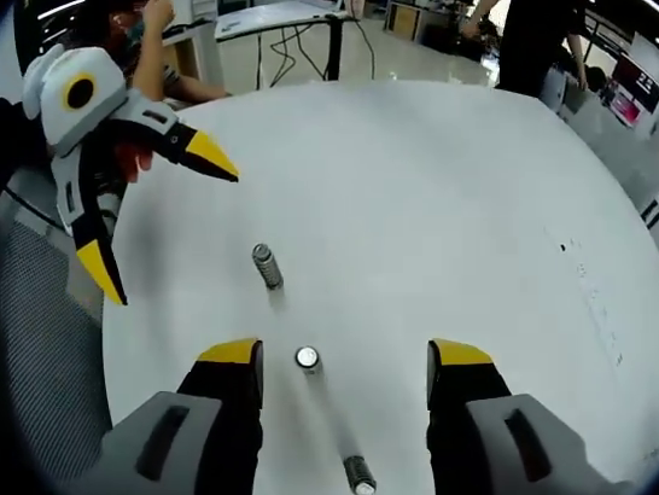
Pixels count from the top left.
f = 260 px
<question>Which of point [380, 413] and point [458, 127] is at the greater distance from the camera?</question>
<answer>point [458, 127]</answer>
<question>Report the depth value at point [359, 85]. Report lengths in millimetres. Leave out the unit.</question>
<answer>456</answer>
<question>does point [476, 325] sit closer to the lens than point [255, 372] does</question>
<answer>No</answer>
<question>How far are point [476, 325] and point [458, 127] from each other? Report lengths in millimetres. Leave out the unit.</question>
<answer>359</answer>
